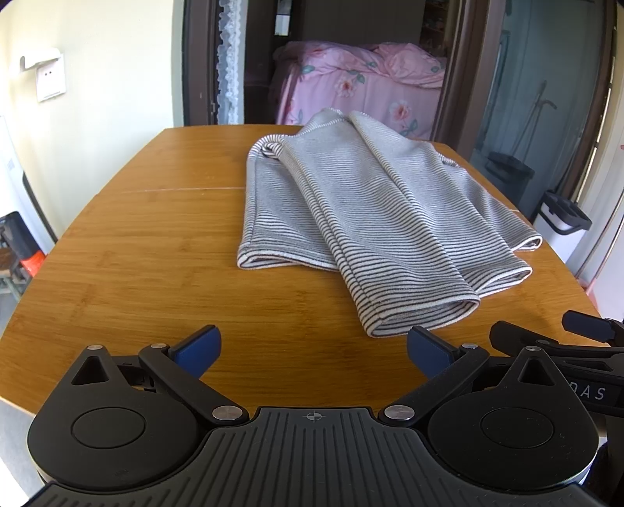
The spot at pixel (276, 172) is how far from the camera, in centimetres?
It's about 34.3 centimetres away.
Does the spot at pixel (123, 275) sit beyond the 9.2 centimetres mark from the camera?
Yes.
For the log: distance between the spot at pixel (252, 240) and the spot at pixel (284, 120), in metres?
It comes to 1.164 metres.
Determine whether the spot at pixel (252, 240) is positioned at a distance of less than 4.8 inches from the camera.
No.
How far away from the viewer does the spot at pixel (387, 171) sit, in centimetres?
Roughly 32.6 centimetres.
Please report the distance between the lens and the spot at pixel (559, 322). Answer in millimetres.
I'd estimate 215 millimetres.
